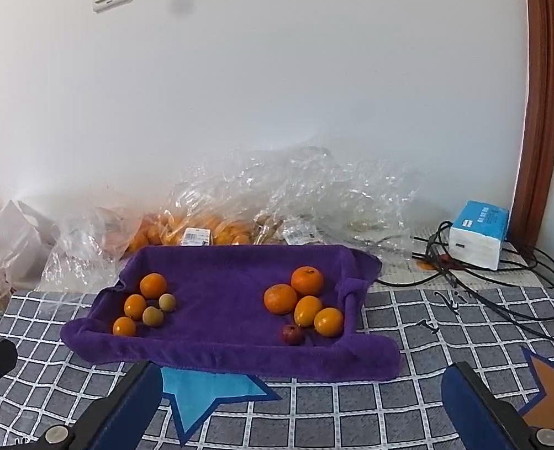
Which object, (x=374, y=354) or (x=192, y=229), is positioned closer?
(x=374, y=354)

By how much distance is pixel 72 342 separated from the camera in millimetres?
351

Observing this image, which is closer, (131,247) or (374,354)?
(374,354)

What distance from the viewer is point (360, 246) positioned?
0.53 meters

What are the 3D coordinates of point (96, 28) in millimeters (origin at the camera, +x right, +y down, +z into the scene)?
(-365, -405, 532)

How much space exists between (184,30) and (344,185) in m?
0.41

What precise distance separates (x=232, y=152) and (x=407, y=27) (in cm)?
39.4

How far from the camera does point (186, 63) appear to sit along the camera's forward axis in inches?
22.14

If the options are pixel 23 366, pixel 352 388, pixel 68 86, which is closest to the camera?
pixel 352 388

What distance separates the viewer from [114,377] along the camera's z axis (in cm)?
34.2

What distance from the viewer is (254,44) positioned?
1.768ft

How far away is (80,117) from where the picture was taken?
61.9cm

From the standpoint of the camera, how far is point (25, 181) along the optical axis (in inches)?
27.43

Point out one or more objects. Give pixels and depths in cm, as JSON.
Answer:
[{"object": "purple towel", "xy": [223, 311], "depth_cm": 43.2}, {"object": "blue-white tissue pack", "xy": [479, 235], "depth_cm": 46.0}]

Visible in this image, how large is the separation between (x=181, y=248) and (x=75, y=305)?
200 mm

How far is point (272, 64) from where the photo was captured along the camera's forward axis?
55.3 centimetres

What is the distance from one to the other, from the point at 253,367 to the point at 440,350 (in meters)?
0.21

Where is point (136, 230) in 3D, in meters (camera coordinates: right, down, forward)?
(-0.255, 0.005, 0.581)
